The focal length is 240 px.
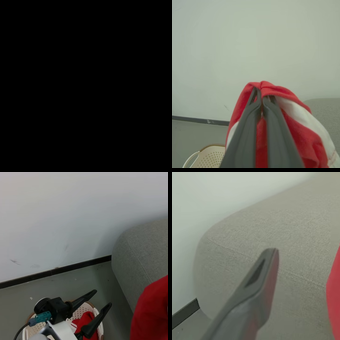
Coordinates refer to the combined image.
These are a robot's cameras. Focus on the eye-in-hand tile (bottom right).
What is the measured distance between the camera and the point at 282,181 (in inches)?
37.07

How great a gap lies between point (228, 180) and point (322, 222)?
32.7 centimetres

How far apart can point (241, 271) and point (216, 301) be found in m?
0.111

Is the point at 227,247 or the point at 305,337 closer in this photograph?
the point at 305,337

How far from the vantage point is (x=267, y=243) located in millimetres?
524

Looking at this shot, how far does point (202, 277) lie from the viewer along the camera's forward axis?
0.603 metres

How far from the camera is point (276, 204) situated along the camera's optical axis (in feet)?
2.213

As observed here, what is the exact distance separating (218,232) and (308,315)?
0.924 feet

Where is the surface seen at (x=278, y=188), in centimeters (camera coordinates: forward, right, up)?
(94.5, 8.4, 26.8)

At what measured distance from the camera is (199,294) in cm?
63.6

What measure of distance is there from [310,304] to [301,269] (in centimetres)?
6.7

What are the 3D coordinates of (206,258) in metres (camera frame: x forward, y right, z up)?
(0.585, -0.104, -0.003)

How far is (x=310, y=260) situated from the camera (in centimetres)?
47.0

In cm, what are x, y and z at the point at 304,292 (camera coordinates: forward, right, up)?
(45.3, 8.8, -7.0)

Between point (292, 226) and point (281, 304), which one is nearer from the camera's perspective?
point (281, 304)

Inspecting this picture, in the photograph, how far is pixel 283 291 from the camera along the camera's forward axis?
0.476 meters

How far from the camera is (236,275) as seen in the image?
537 mm

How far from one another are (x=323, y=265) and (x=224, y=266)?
216 mm

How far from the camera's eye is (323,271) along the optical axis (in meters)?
0.447

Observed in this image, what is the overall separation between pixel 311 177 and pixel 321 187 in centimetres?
37.8
